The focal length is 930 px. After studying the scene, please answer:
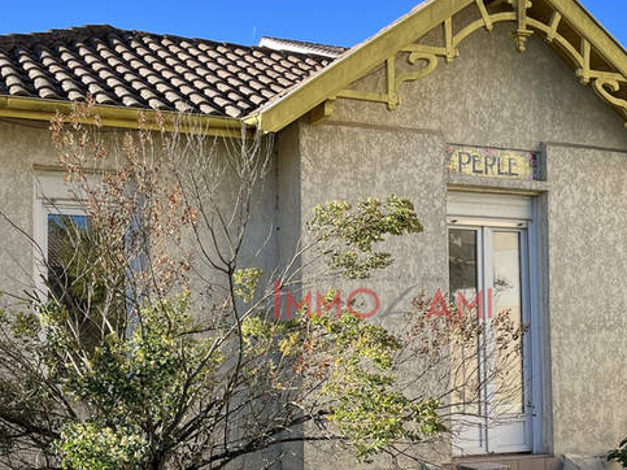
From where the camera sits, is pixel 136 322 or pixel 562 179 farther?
pixel 562 179

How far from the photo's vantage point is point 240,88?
9.79 metres

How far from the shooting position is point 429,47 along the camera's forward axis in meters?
9.24

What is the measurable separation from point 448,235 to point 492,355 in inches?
57.5

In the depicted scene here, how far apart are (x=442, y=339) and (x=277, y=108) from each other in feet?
8.88

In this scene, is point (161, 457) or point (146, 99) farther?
point (146, 99)

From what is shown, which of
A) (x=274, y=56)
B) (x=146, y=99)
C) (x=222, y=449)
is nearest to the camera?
(x=222, y=449)

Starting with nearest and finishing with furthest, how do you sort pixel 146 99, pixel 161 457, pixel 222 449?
pixel 161 457 < pixel 222 449 < pixel 146 99

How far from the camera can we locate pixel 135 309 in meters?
6.33

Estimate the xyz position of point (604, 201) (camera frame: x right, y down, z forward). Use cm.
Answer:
(325, -37, 1022)

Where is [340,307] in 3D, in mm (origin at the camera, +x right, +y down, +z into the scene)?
(258, 669, 8573)

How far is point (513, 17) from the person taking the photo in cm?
979

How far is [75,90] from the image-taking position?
878cm

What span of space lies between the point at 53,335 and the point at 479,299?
510 centimetres

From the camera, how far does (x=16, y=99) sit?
319 inches

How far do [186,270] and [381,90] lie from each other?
357cm

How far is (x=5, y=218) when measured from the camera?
27.0 feet

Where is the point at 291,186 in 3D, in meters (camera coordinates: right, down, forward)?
(-0.20, -0.47, 9.12)

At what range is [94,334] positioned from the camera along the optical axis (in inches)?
286

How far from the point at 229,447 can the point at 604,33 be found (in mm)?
5901

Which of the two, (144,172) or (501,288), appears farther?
(501,288)

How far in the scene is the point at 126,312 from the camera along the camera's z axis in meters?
6.80

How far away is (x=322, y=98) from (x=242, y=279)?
8.50 ft
